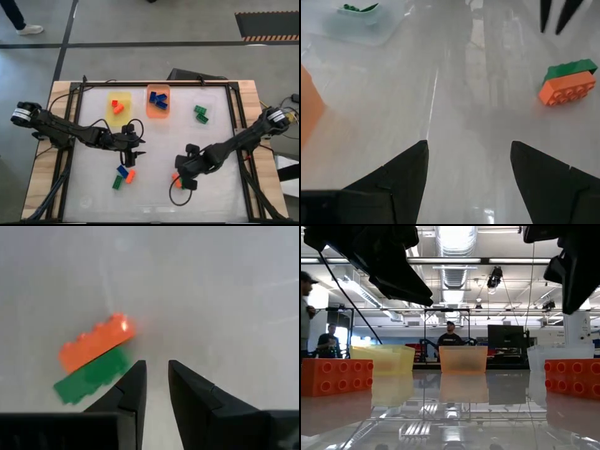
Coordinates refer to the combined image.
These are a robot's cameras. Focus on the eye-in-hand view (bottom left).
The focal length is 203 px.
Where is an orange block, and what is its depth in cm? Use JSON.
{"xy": [95, 342], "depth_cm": 16.9}
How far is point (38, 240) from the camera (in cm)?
20.3
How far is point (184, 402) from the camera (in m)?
0.080
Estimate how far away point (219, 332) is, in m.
0.196
